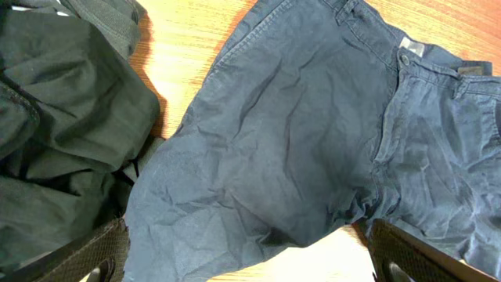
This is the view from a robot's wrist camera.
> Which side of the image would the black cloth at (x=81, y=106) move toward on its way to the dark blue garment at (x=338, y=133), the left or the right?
right
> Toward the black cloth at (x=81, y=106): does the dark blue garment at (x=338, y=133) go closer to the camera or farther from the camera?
closer
